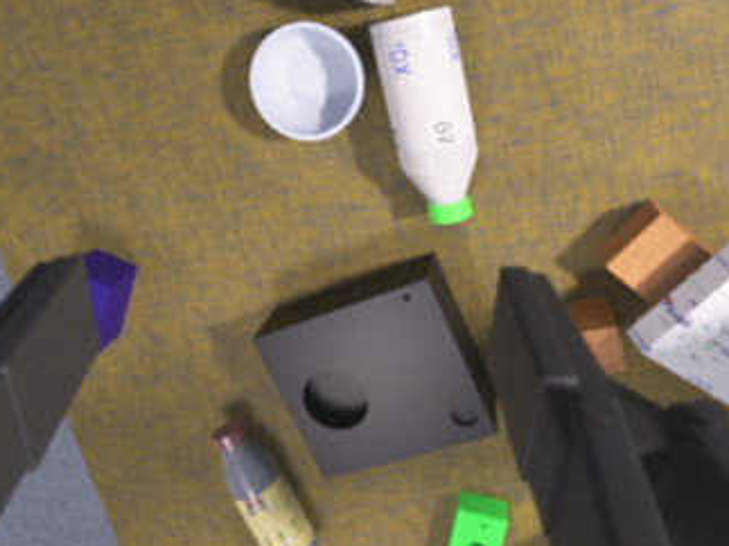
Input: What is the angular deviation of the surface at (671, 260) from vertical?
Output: 90°
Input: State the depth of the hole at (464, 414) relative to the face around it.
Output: 0.6 cm
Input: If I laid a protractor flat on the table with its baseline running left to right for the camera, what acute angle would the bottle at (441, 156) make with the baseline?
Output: 77°
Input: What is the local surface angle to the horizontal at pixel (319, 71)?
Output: 0°
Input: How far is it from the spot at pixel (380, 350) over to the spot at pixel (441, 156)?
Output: 15.4 cm
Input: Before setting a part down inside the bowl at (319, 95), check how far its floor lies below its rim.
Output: 3.0 cm
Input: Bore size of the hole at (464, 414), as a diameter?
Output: 2.1 cm
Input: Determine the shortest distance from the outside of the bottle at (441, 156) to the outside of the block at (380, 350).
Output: 3.5 cm
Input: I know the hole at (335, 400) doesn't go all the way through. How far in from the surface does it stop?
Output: 2.0 cm
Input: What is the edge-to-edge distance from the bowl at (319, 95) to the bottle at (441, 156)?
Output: 1.2 cm
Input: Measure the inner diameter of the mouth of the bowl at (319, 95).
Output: 7.6 cm
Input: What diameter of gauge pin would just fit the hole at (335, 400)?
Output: 5.3 cm
